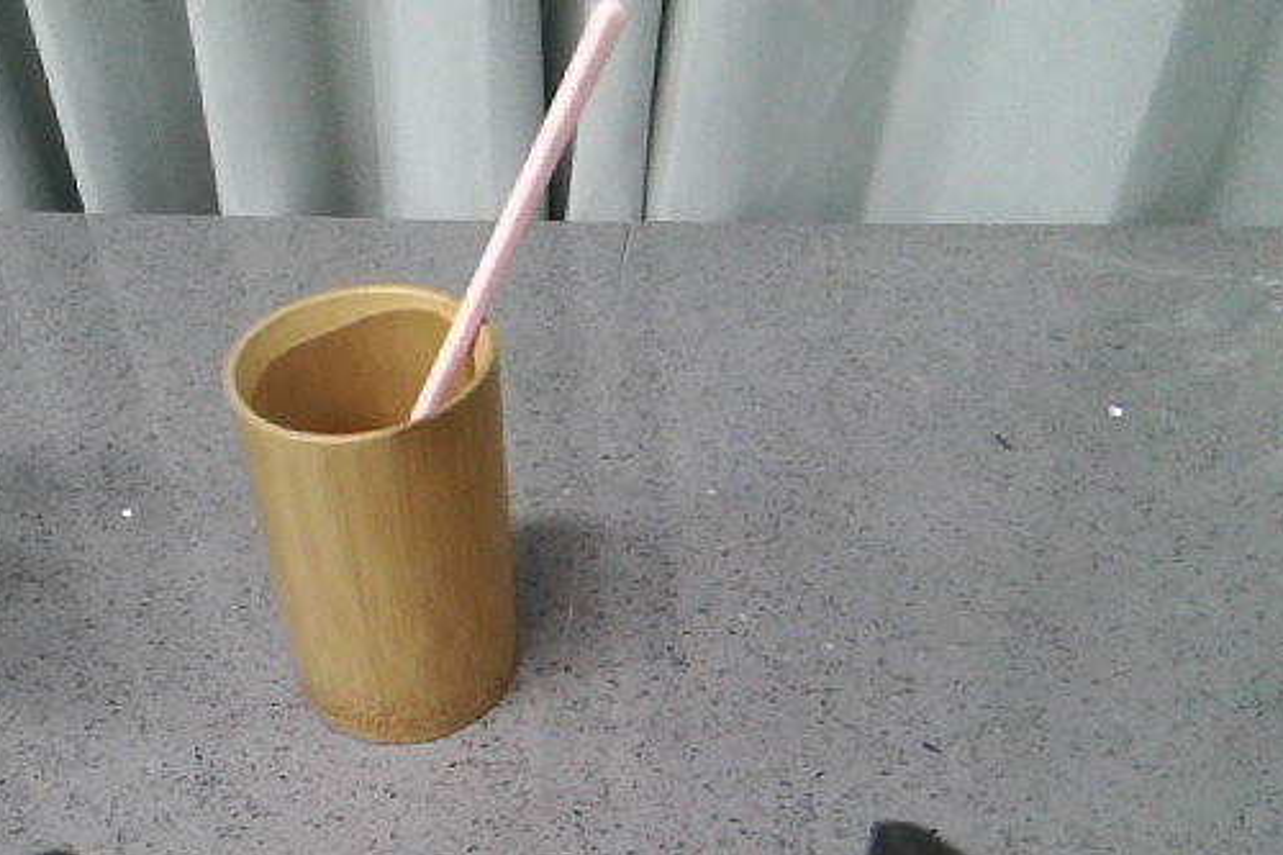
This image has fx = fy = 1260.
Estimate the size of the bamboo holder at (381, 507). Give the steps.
Actual size: about 14.6 cm
Opposite edges: (357, 289), (387, 740)
Size in the image = sqrt((387 - 357)^2 + (740 - 289)^2) = 452 px
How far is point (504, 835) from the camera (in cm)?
39.4
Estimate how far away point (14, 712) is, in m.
0.449
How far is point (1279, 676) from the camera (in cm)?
42.2
